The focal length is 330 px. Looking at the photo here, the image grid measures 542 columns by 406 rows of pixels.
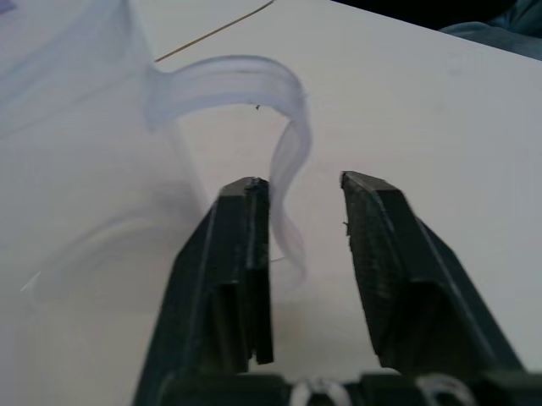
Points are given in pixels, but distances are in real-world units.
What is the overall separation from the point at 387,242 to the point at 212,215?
0.034m

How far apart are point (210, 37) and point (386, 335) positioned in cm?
25.1

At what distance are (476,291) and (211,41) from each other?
0.820 ft

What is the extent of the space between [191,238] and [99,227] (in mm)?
95

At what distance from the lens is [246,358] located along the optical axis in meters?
0.061

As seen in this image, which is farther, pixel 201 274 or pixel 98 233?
pixel 98 233

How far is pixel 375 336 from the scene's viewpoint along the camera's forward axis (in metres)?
0.068

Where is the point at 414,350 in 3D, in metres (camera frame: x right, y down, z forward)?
(0.026, 0.028, 0.061)

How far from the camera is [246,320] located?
6.0 centimetres

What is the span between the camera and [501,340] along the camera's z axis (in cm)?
5.3

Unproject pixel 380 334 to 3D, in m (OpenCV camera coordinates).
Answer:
(0.021, 0.026, 0.064)

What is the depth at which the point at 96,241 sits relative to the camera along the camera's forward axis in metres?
0.138

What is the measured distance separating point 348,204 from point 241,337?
0.145 feet

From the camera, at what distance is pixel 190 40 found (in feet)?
0.809

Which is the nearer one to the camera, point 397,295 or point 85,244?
point 397,295

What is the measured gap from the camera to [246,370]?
0.203 ft

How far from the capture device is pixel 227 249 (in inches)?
2.38

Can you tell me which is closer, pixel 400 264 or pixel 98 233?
pixel 400 264

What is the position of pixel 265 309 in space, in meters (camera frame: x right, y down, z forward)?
(-0.001, 0.021, 0.063)

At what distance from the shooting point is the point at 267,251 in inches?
2.55
